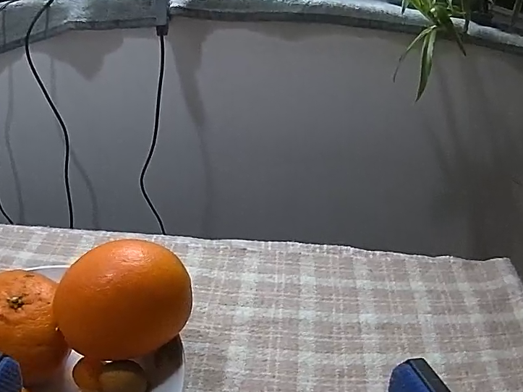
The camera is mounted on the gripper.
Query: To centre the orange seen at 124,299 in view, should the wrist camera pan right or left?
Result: Left.
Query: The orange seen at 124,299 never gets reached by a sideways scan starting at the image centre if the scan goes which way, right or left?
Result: Right.
